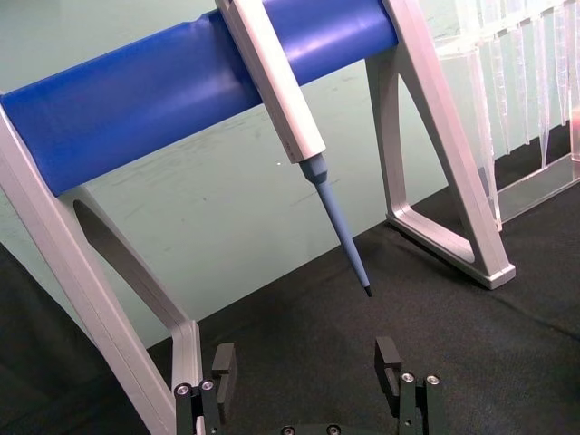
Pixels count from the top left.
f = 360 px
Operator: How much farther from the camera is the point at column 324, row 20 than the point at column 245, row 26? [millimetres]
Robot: Around 38 mm, I think.
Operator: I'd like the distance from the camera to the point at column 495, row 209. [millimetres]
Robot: Approximately 342 mm.
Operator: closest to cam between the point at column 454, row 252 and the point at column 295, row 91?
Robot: The closer one is the point at column 295, row 91.
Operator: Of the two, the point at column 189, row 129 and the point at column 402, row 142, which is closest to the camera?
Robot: The closer one is the point at column 189, row 129.
